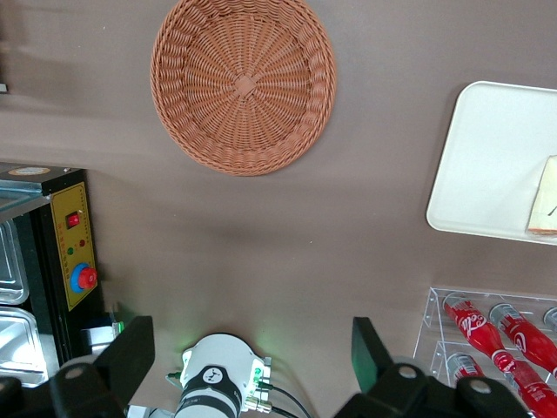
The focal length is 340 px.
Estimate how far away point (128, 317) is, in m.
0.767
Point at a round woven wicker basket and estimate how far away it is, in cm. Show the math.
Position in the image: (244, 77)
Endpoints: (151, 87), (334, 87)
Size in the image = 334 − 151 = 183 px
Real size ≈ 29.1 cm
Depth = focal length × real size ÷ size in the image = 340 × 29.1 ÷ 183 = 54.1 cm
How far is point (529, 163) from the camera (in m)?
0.592
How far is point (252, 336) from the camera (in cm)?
76.2
